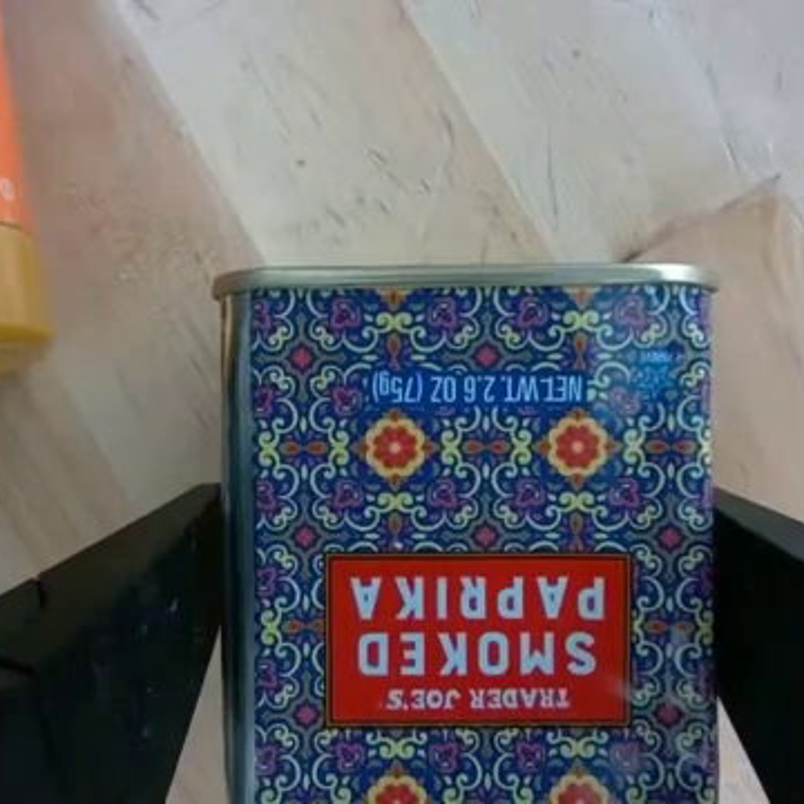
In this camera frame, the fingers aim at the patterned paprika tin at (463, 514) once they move up.
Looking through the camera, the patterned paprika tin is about 8.8 centimetres away.
